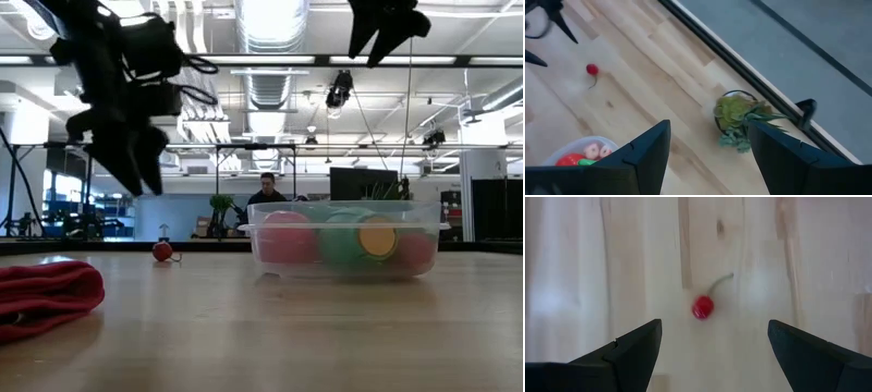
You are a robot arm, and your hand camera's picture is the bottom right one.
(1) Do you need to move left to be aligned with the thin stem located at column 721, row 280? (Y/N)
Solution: N
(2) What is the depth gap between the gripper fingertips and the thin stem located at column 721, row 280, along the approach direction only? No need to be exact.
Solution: 9 cm more.
